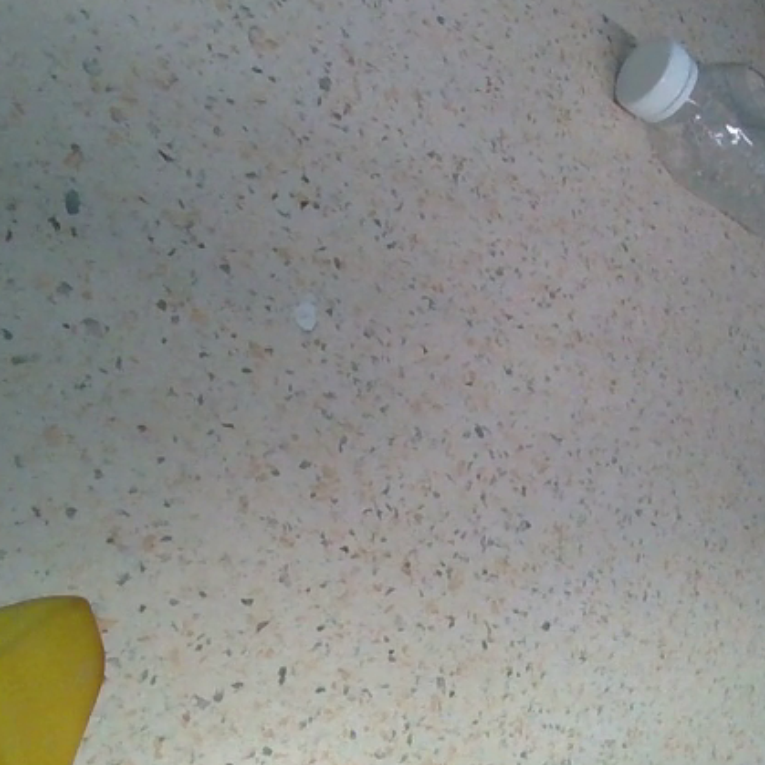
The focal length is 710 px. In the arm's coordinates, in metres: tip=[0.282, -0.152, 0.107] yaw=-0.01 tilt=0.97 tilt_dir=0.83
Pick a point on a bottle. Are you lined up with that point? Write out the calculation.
Bottle: pixel (729, 137)
Where the gripper would land, going straight down: (160, 583)
Offset right in the image ~ 0.224 m
Offset up in the image ~ 0.181 m
Image right, in the arm's axes = (cos(yaw), sin(yaw)) = (cos(-0.01), sin(-0.01)) = (1.000, -0.010)
Image up, in the arm's axes = (-sin(yaw), cos(yaw)) = (0.010, 1.000)
Move = offset right * image right + offset up * image up = 0.224 * (1.000, -0.010) + 0.181 * (0.010, 1.000) = (0.226, 0.179) m
Target = tip + move = (0.282, -0.152) + (0.226, 0.179) = (0.508, 0.027) m
Distance to move = sqrt(0.226**2 + 0.179**2) = 0.288 m
Lined up (within 0.02 m)? 0.288 >= 0.02, so no
